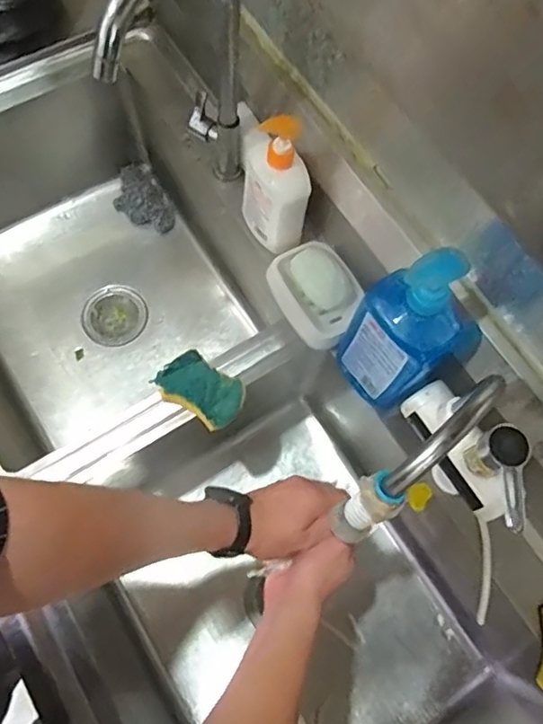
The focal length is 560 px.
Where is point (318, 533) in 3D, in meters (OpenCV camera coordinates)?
(0.046, 0.167, 0.545)

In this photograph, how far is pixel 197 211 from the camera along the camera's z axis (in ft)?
3.141

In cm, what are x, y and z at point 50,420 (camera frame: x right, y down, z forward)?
(-35.5, 9.5, 89.8)

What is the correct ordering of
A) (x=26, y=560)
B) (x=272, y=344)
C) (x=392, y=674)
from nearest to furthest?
(x=26, y=560) < (x=272, y=344) < (x=392, y=674)

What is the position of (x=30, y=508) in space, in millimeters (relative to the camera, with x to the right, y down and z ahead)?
(-140, 85, 323)

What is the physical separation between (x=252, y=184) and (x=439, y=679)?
729 mm

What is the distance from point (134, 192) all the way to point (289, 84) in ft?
1.434

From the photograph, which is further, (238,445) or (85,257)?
(85,257)

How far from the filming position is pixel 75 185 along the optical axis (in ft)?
3.328

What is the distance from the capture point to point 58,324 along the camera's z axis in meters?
0.986

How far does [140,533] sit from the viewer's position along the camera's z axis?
0.396m

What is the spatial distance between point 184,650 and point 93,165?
0.821 m

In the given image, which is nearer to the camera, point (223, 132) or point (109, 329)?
point (223, 132)

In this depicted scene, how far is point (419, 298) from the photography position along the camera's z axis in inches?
19.73

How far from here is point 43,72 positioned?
838 mm

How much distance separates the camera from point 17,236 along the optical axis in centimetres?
99.0

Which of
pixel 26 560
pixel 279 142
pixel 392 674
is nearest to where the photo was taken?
pixel 26 560

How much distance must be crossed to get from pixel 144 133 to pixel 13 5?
0.282 m

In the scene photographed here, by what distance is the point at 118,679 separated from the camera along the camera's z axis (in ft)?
2.436

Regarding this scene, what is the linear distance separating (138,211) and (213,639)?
725mm

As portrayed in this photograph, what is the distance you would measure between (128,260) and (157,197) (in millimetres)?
131

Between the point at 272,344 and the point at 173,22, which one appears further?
the point at 173,22

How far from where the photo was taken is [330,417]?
2.843 feet
